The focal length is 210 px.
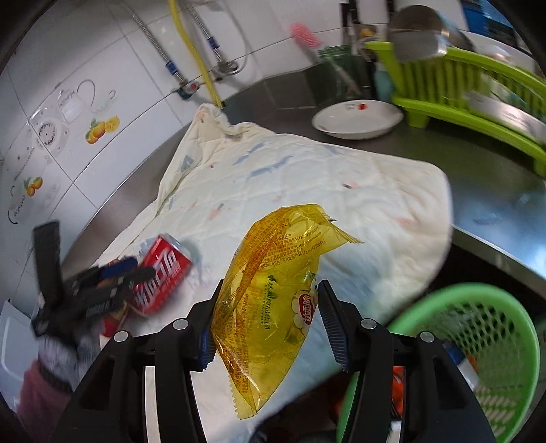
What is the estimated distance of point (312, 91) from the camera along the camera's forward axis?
49.2 cm

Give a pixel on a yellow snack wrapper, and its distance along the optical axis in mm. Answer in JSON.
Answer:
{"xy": [273, 272], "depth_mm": 95}

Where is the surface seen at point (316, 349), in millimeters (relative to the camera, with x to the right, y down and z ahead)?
(42, 113, 176)

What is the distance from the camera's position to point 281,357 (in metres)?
0.085

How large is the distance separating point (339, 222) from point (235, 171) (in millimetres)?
266

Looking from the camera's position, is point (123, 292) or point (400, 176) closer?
point (123, 292)

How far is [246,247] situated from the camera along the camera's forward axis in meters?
0.102

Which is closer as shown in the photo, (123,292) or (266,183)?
(123,292)

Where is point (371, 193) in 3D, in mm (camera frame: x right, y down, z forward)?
(124, -48, 240)

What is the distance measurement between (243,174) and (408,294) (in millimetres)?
349

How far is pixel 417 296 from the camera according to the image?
8.61 inches

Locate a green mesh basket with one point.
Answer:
[478, 340]

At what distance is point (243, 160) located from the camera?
1.429ft

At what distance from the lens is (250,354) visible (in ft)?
0.261

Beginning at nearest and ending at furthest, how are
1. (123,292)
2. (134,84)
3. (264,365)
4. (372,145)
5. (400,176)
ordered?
(264,365) → (123,292) → (400,176) → (372,145) → (134,84)

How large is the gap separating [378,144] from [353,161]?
3.09 inches

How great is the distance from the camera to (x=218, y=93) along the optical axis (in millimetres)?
507

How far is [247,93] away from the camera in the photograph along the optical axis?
0.552 m

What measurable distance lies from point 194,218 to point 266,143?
0.762 ft
